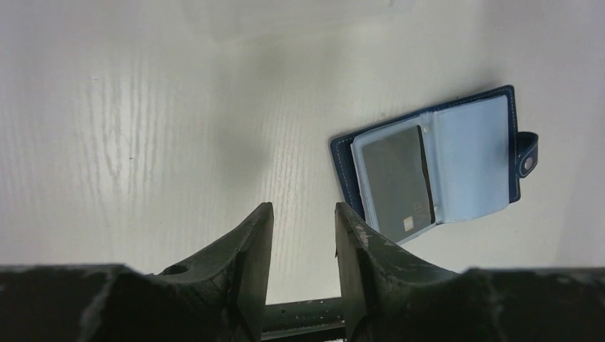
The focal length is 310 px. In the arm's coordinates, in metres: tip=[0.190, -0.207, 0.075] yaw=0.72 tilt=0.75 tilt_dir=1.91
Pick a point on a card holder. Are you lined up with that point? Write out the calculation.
Card holder: pixel (477, 154)
Spot straight below the gripper: (271, 180)
Gap right in the picture ~ 0.166 m
Gap up in the picture ~ 0.012 m
Picture right, in the arm's axes = (cos(yaw), sin(yaw)) = (cos(0.72), sin(0.72)) = (0.752, 0.659)
Picture up, in the arm's axes = (-sin(yaw), cos(yaw)) = (-0.659, 0.752)
Move = gap right * picture right + gap up * picture up = 0.166 * (0.752, 0.659) + 0.012 * (-0.659, 0.752) = (0.117, 0.118) m
Target = tip + move = (0.190, -0.207) + (0.117, 0.118) = (0.307, -0.089) m
Length of the move = sqrt(0.117**2 + 0.118**2) = 0.166 m
Lined up (within 0.02 m)? 0.166 >= 0.02, so no
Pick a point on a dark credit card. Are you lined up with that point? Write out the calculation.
Dark credit card: pixel (394, 154)
Spot straight below the gripper: (271, 180)
Gap right in the picture ~ 0.089 m
Gap up in the picture ~ 0.015 m
Picture right, in the arm's axes = (cos(yaw), sin(yaw)) = (cos(0.72), sin(0.72)) = (0.752, 0.659)
Picture up, in the arm's axes = (-sin(yaw), cos(yaw)) = (-0.659, 0.752)
Move = gap right * picture right + gap up * picture up = 0.089 * (0.752, 0.659) + 0.015 * (-0.659, 0.752) = (0.057, 0.070) m
Target = tip + move = (0.190, -0.207) + (0.057, 0.070) = (0.247, -0.137) m
Length of the move = sqrt(0.057**2 + 0.070**2) = 0.090 m
Lined up (within 0.02 m)? 0.090 >= 0.02, so no
